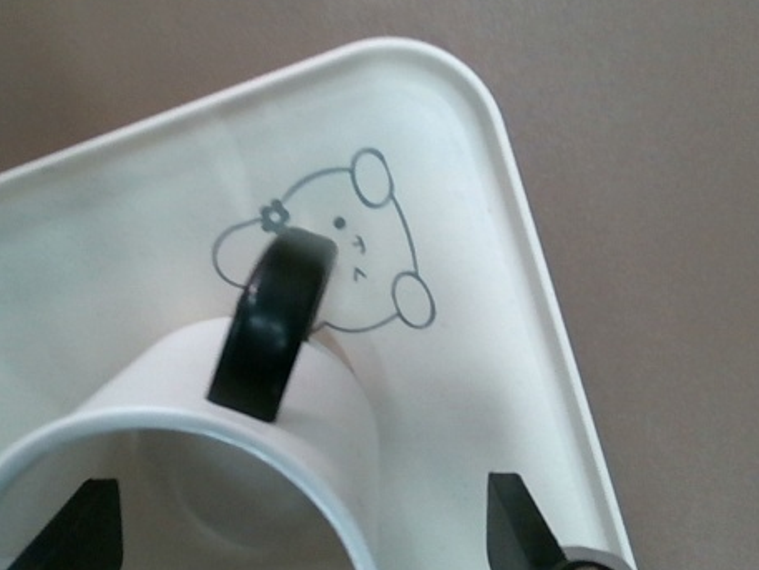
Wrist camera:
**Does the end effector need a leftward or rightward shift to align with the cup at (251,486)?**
Left

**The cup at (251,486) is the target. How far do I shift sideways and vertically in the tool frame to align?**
2.3 cm left, then 2.5 cm down

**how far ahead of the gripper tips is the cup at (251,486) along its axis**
Approx. 5.6 cm

